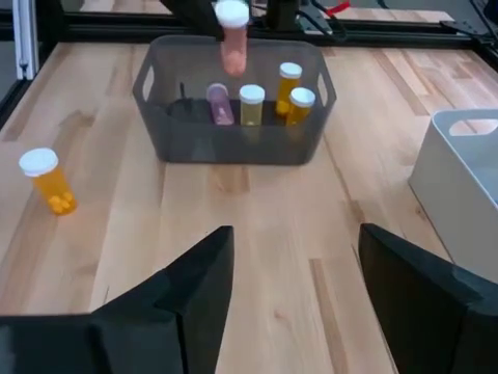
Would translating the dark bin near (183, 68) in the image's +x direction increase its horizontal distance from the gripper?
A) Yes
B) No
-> B
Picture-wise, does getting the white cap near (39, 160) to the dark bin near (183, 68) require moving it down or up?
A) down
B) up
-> B
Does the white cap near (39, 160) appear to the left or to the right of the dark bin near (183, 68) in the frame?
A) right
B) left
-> B
